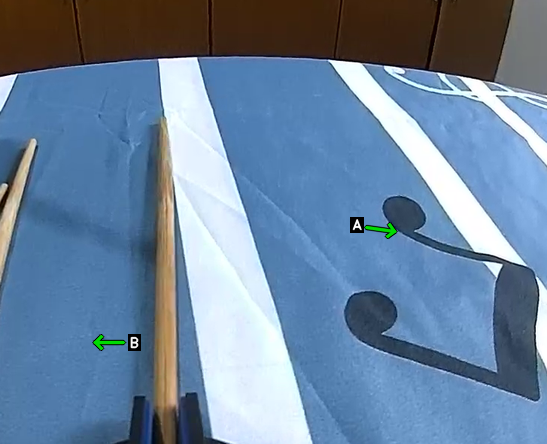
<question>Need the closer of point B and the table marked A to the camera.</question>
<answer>point B</answer>
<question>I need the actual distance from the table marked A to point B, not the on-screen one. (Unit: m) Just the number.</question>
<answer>0.132</answer>
